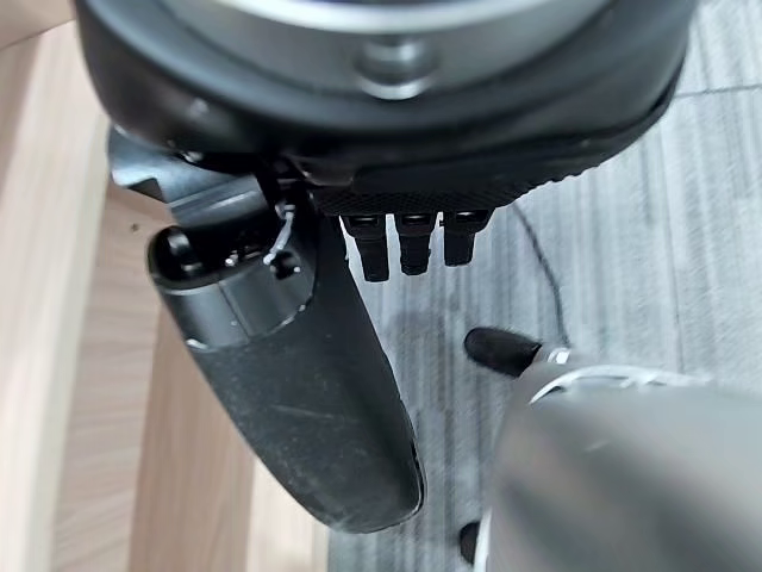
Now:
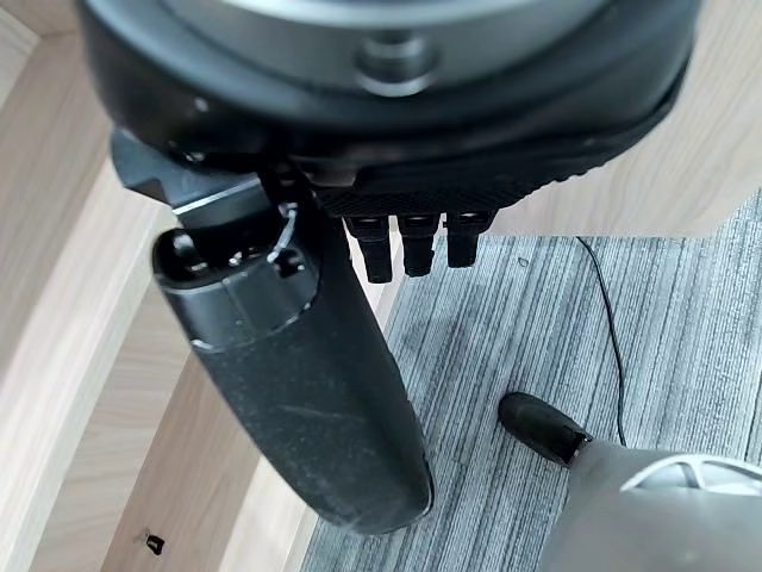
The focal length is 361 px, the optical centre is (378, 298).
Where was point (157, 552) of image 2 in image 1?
out of view
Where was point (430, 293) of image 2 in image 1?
hidden
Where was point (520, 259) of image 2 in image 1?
hidden
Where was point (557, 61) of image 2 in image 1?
on the gripper
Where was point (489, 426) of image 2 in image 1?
[461, 367]
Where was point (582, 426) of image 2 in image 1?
[536, 339]
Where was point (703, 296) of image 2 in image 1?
[601, 199]
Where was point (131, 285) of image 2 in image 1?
[69, 303]
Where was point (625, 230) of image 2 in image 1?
hidden
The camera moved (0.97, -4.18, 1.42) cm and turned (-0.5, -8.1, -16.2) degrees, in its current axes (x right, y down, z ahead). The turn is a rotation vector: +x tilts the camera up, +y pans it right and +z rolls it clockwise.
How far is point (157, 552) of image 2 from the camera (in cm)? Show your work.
Same point in image 1: out of view, so can't triangulate
Estimated depth ≈ 59.4 cm
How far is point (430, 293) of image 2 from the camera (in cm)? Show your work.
Same point in image 1: hidden, so can't triangulate
Estimated depth ≈ 63.2 cm
